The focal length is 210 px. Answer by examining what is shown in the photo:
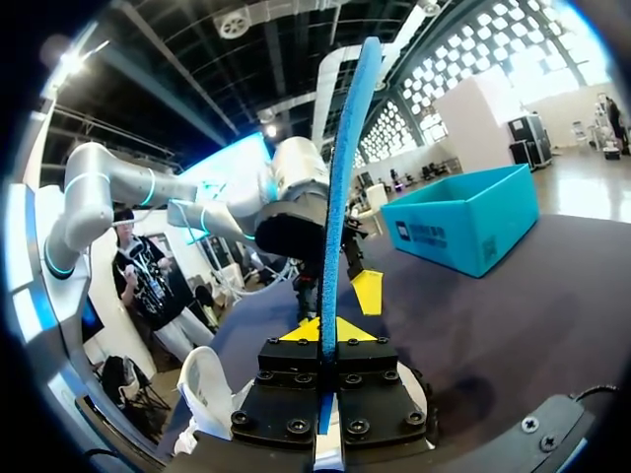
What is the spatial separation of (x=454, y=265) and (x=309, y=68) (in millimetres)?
6048

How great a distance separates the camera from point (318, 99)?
523.4 centimetres

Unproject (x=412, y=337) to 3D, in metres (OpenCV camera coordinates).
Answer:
(0.120, 0.138, 0.261)

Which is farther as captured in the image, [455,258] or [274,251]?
[455,258]

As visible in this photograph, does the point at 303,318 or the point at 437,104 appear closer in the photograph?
the point at 303,318

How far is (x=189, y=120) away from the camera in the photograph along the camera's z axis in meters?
3.44

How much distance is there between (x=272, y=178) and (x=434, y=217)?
1.036 feet

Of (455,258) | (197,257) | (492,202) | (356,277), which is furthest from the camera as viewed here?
(197,257)

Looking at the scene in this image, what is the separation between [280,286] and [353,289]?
0.39 metres

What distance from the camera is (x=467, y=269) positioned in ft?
1.05

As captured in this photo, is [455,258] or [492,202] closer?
[492,202]

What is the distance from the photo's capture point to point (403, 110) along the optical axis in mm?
6092

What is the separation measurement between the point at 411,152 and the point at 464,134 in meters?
2.37

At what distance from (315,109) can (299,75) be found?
1503mm

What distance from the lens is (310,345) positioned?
0.270ft

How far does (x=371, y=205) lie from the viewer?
113.21 inches

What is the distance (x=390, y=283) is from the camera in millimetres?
447

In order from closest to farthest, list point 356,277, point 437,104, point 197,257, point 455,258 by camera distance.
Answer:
point 356,277, point 455,258, point 197,257, point 437,104

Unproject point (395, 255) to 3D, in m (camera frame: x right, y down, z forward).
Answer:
(0.194, 0.039, 0.587)

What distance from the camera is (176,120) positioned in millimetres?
3350

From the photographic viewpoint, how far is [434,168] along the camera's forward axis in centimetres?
611.2

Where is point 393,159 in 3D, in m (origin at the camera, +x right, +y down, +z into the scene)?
(2.345, -3.037, 6.894)

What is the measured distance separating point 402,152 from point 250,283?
6424mm
